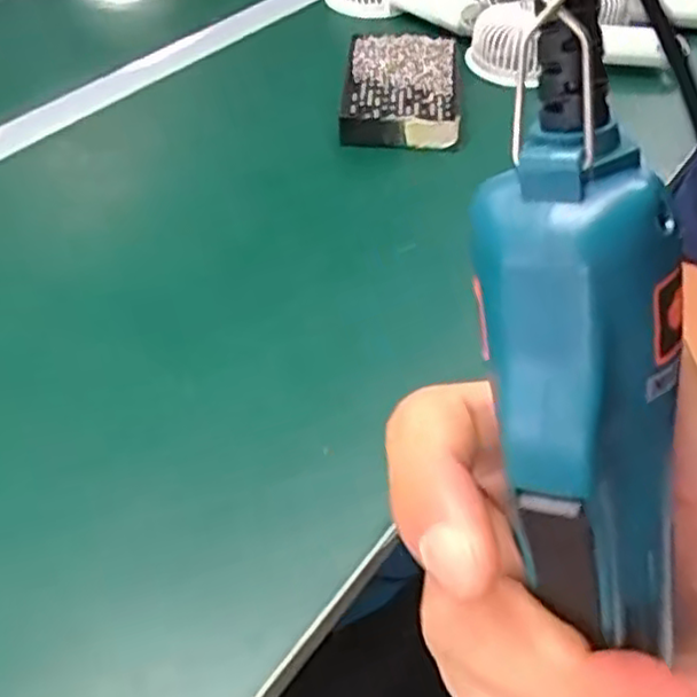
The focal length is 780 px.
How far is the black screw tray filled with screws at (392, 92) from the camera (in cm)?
62.5
